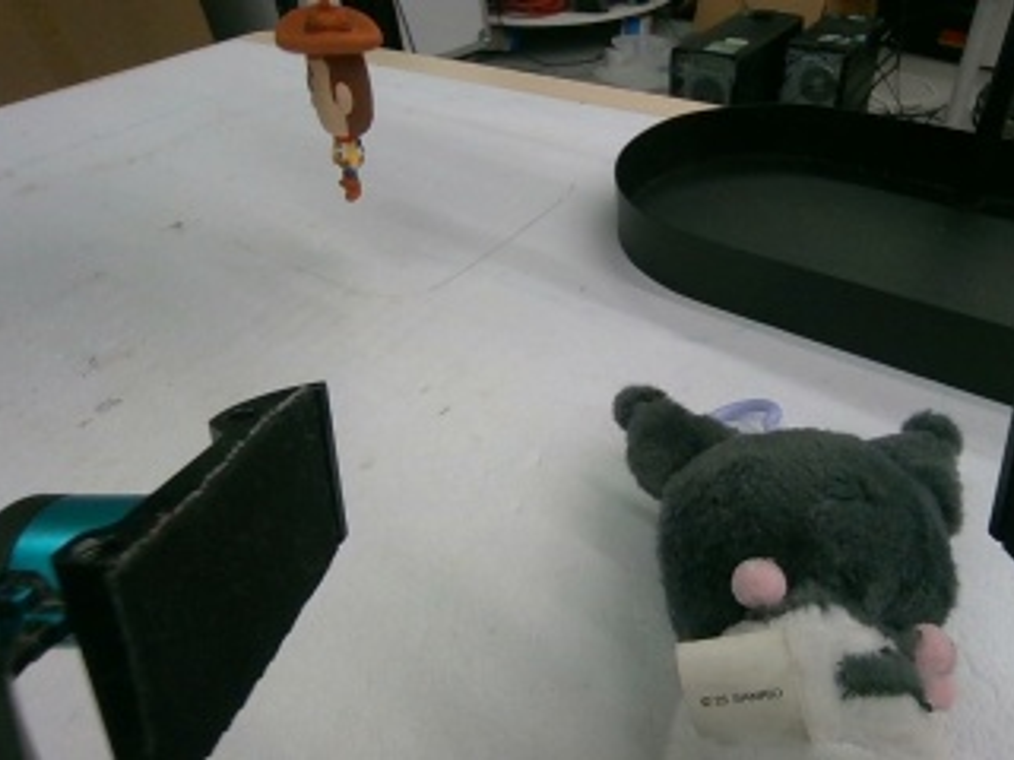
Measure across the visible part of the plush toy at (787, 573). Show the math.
Actual size ≈ 5.9 cm
Endpoints: (663, 571), (954, 577)
Size in pixels = √((954 - 663)² + (577 - 571)²) = 291 px
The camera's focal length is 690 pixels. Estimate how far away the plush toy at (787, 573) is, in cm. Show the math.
Depth = focal length × actual size / size in pixels = 690 × 5.9 / 291 = 14.0 cm
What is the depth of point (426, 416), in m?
0.24
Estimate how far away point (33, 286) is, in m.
0.32
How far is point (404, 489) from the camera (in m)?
0.21
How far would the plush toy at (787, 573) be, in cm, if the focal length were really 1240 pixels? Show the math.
Depth = focal length × actual size / size in pixels = 1240 × 5.9 / 291 = 25.1 cm
